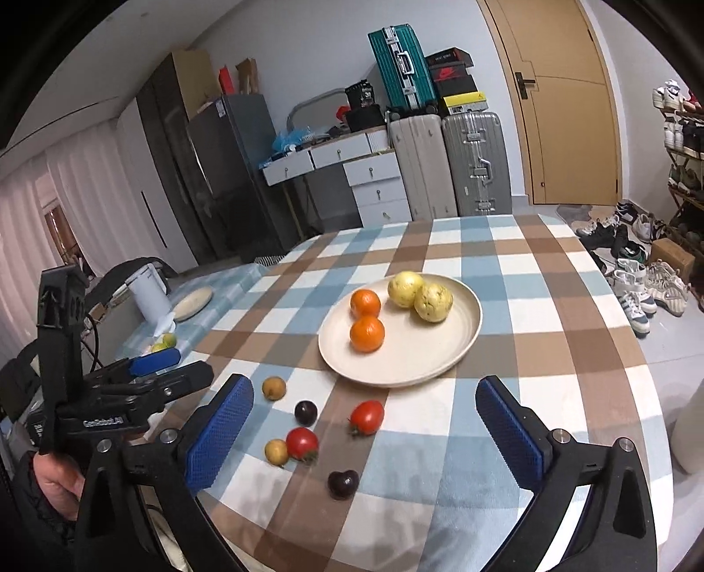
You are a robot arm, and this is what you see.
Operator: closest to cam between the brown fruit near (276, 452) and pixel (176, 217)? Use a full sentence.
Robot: The brown fruit near (276, 452) and pixel (176, 217) differ in depth, and the closer of them is the brown fruit near (276, 452).
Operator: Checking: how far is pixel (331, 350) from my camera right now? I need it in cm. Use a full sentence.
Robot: The camera sees pixel (331, 350) at a depth of 32.5 centimetres.
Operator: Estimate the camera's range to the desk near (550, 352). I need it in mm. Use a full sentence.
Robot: Looking through the camera, the desk near (550, 352) is about 238 millimetres away.
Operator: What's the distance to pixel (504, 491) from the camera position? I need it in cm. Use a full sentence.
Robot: Pixel (504, 491) appears at a camera distance of 15.0 centimetres.
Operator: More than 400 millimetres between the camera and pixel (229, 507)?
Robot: no
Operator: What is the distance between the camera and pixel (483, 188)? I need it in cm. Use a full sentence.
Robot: The z-distance from the camera to pixel (483, 188) is 139.3 centimetres.
